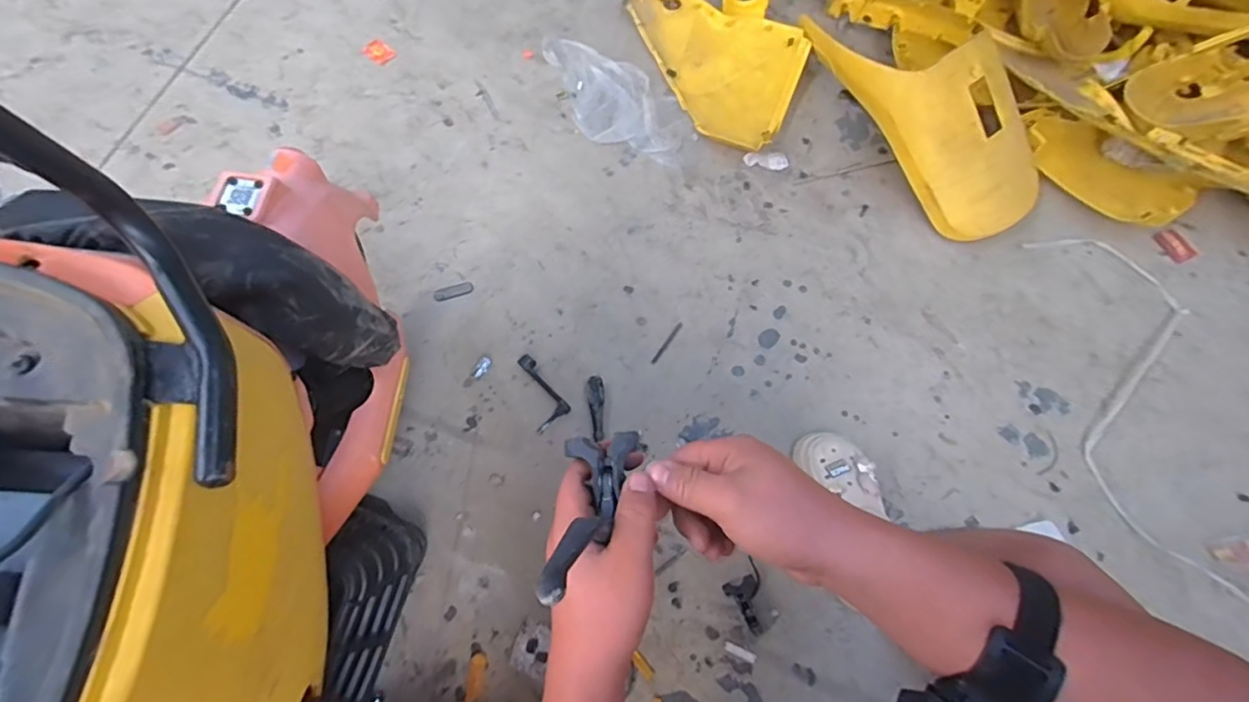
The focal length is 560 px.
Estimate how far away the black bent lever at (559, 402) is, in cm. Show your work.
Edge pixels: (519, 358), (561, 417)
Physical size ≈ 12.4 cm
Size in the image = sqrt((561 - 519)^2 + (417 - 358)^2) = 72 px
Depth = focal length * physical size / size in the image = 560 * 12.4 / 72 = 96.4 cm
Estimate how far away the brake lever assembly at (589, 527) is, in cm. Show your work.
Edge pixels: (585, 437), (552, 606)
Physical size ≈ 10.0 cm
Size in the image = sqrt((585 - 552)^2 + (606 - 437)^2) = 172 px
Depth = focal length * physical size / size in the image = 560 * 10.0 / 172 = 32.6 cm
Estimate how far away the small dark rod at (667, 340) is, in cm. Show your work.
Edge pixels: (681, 322), (652, 364)
Physical size ≈ 9.1 cm
Size in the image = sqrt((681 - 652)^2 + (364 - 322)^2) = 51 px
Depth = focal length * physical size / size in the image = 560 * 9.1 / 51 = 99.9 cm
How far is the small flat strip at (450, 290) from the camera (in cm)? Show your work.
Edge pixels: (432, 297), (473, 285)
Physical size ≈ 7.8 cm
Size in the image = sqrt((473 - 432)^2 + (297 - 285)^2) = 43 px
Depth = focal length * physical size / size in the image = 560 * 7.8 / 43 = 101.6 cm
